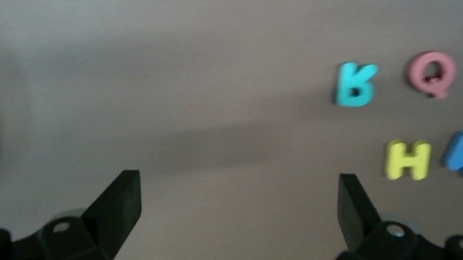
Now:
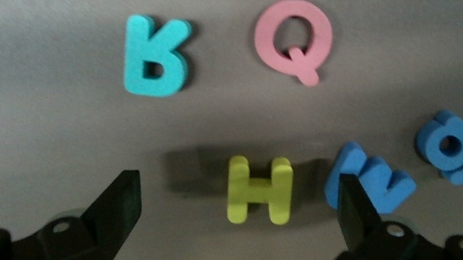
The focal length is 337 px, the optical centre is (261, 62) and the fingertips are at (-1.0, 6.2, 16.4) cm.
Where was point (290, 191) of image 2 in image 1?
[427, 159]
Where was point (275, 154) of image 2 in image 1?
[419, 137]
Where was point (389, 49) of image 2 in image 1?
out of view
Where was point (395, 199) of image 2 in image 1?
out of view
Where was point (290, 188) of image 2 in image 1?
[427, 158]
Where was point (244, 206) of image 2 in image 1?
[399, 169]
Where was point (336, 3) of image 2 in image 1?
[458, 53]
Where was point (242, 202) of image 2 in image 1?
[398, 167]
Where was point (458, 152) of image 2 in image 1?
out of view
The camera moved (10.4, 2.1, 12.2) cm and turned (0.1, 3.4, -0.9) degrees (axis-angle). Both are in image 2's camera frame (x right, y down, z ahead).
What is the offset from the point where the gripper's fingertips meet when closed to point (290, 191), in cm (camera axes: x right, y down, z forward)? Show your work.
Match in image 1: (427, 159)
Lens distortion: small
With the camera's turn undone = (427, 159) rotated by (-0.1, -3.4, 0.9) degrees = (401, 159)
Shift in x = 401 − 290 = 111 px
Pixels from centre = 401 − 261 = 140 px
Depth = (focal length × move right − pixels from centre × move ahead) ÷ shift = (337 × 10.4 − 140 × 12.2) ÷ 111 = (3504.8 − 1708) ÷ 111 = 1796.8 ÷ 111 = 16.2 cm
Right of the camera = (x − centre x) × depth ÷ focal length = (290 − 261) × 16.2 ÷ 337 = 1.4 cm
Down from the camera = (y − centre y) × depth ÷ focal length = (191 − 62) × 16.2 ÷ 337 = 6.2 cm
From the fingertips = (right, down, depth) − fingertips = (1.4, 6.2, 16.2) − (-1.0, 6.2, 16.4) = (2.4, 0.0, -0.2) cm
If I closed now, would that point be between the fingertips? maybe
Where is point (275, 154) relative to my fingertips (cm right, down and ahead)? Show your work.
Match in image 1: (419, 137)
Lens distortion: small
With the camera's turn undone = (419, 137) rotated by (-0.1, -3.4, 0.9) degrees = (394, 138)
Shift in x = 394 − 275 = 119 px
Pixels from centre = 394 − 261 = 133 px
Depth = (focal length × move right − pixels from centre × move ahead) ÷ shift = (337 × 10.4 − 133 × 12.2) ÷ 119 = (3504.8 − 1622.6) ÷ 119 = 1882.2 ÷ 119 = 15.8 cm
Right of the camera = (x − centre x) × depth ÷ focal length = (275 − 261) × 15.8 ÷ 337 = 0.7 cm
Down from the camera = (y − centre y) × depth ÷ focal length = (154 − 62) × 15.8 ÷ 337 = 4.3 cm
From the fingertips = (right, down, depth) − fingertips = (0.7, 4.3, 15.8) − (-1.0, 6.2, 16.4) = (1.7, -1.9, -0.6) cm
If I closed now, would that point be between the fingertips? no
